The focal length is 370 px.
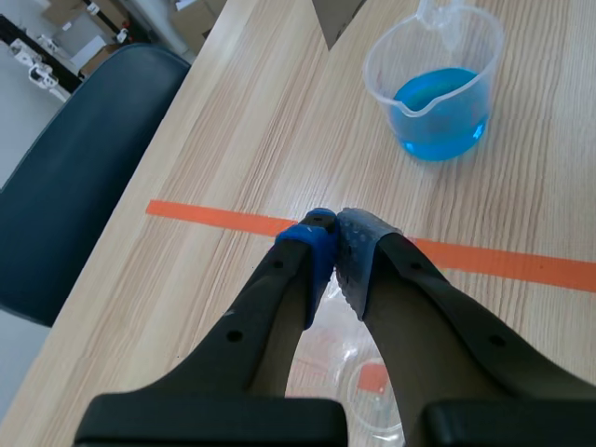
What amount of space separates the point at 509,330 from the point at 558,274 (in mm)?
216

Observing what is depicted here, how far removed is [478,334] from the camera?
0.067 m

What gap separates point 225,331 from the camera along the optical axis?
0.069 meters

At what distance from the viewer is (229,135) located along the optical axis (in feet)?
1.485

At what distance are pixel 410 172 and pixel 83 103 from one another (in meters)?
0.483

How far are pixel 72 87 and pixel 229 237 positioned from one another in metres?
1.538

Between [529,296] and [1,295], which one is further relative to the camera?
[1,295]

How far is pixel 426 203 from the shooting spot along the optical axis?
303 millimetres

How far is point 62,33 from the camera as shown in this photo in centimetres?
174.3

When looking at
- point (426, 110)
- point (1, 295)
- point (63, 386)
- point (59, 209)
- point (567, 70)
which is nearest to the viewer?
point (426, 110)

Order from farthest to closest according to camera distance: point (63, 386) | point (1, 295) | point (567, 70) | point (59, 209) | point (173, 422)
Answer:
point (59, 209) > point (1, 295) > point (63, 386) > point (567, 70) > point (173, 422)

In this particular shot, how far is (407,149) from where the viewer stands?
312 millimetres

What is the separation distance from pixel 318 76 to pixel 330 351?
12.25 inches

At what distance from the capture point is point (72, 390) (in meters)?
0.382

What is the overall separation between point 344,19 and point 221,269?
9.89 inches

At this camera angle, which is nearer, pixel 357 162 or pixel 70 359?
pixel 357 162

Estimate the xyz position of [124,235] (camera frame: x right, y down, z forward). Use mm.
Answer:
(-221, 6, 456)

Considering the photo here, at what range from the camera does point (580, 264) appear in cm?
23.8

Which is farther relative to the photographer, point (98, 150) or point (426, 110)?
point (98, 150)

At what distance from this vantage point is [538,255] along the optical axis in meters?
0.251

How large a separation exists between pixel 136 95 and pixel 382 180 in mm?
417

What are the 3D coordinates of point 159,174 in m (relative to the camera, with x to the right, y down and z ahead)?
(-0.186, -0.073, 0.479)

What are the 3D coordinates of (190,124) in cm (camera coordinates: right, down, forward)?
(-15.1, -14.5, 49.9)
